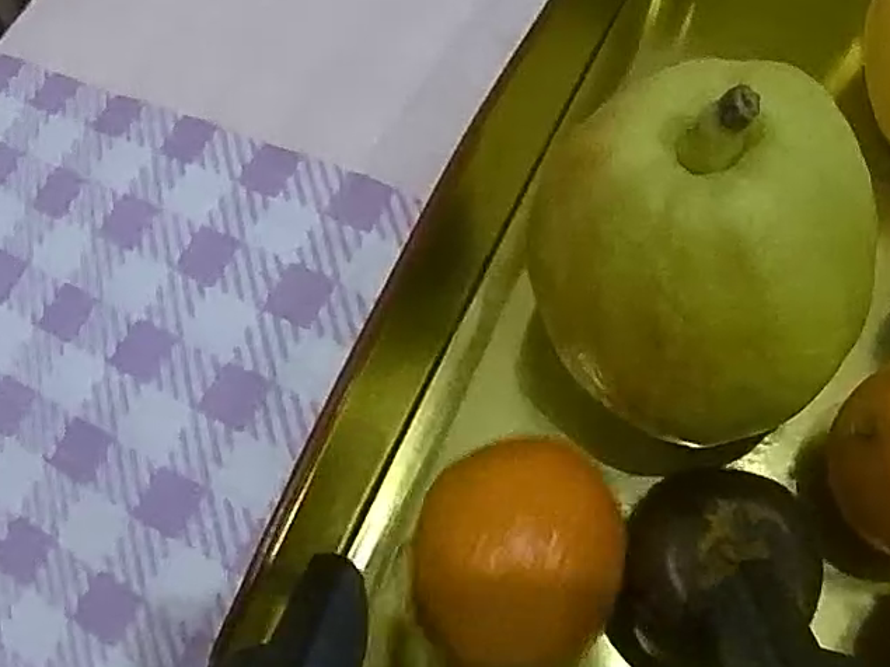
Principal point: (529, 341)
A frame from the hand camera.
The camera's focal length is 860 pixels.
Give me the signed offset of the green apple from the camera along each of the axes x right, y down, z forward, in inches.
Answer: [0.9, -0.7, 4.8]
